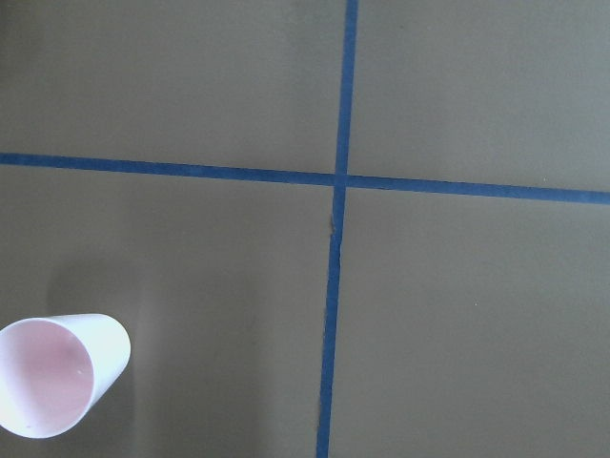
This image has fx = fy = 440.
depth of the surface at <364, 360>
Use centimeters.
36.0 cm
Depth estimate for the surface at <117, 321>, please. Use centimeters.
36.2 cm
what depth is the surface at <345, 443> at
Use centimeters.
35.8 cm
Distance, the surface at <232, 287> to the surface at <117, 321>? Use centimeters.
9.8 cm
